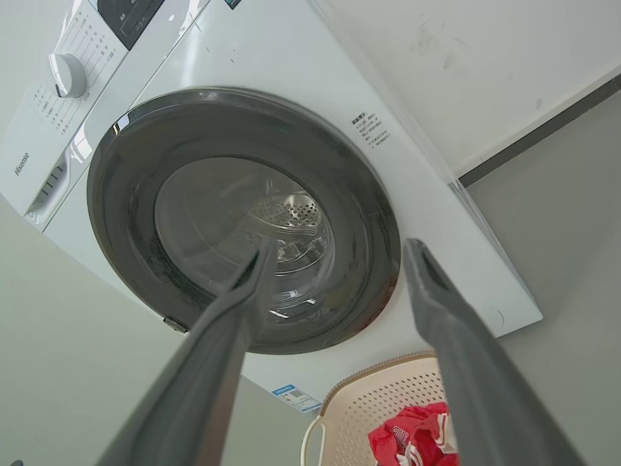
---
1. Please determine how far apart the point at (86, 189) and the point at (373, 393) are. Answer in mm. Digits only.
633
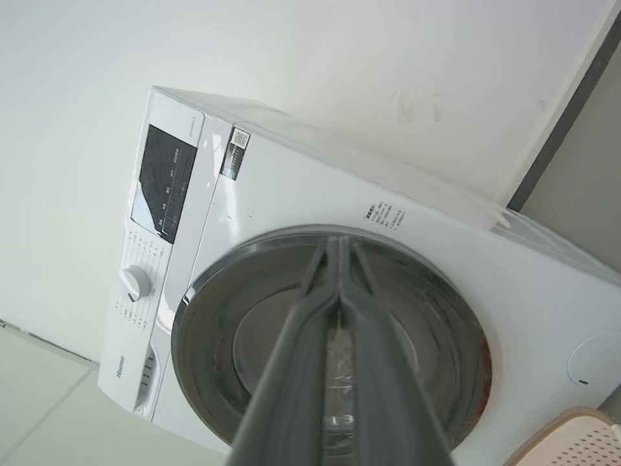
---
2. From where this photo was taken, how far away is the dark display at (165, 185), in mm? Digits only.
474
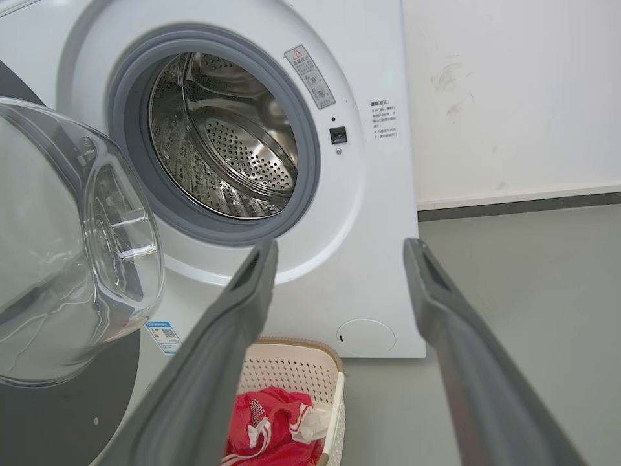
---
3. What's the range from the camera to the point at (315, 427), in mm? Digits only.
541
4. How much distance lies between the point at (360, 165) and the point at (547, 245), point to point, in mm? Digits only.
740
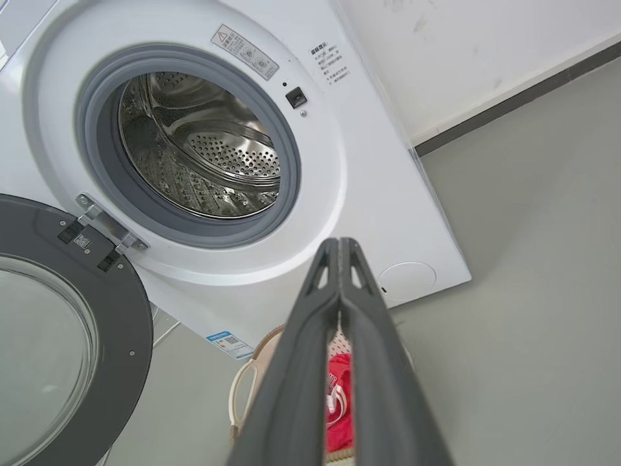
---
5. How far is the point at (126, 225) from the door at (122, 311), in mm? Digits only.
153
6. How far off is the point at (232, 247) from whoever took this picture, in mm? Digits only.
622
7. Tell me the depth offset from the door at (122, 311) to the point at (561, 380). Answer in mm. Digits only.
-136
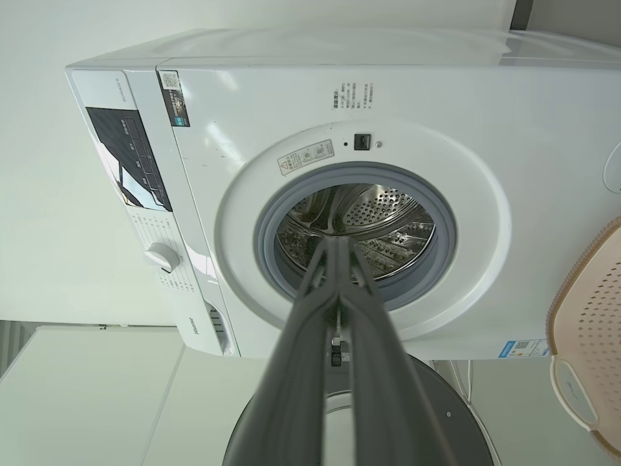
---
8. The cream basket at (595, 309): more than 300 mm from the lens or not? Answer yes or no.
yes
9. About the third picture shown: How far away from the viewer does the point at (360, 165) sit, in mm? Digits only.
460
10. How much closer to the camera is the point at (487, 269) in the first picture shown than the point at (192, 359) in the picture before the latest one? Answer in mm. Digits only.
543
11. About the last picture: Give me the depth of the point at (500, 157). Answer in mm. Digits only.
411
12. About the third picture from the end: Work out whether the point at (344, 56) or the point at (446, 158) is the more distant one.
point at (446, 158)
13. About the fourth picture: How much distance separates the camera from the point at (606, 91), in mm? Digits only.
776
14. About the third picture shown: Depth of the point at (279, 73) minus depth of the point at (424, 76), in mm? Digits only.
-464
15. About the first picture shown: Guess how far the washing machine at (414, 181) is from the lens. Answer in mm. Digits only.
439
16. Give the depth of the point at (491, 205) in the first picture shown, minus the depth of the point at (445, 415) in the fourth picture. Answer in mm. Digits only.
398
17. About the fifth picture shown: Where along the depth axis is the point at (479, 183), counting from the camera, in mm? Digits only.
454
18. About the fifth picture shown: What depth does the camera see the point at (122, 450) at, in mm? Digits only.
1285
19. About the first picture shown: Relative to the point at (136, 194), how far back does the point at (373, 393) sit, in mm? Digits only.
131
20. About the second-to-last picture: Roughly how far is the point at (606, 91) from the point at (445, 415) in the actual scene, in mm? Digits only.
931
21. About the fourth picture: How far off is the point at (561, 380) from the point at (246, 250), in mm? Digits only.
554
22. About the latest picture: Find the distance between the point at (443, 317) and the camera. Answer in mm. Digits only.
634
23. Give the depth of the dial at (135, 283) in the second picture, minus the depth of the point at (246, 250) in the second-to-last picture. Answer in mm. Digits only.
-93
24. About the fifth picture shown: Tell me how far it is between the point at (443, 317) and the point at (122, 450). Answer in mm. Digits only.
1383
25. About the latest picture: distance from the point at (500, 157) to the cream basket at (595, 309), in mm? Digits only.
332
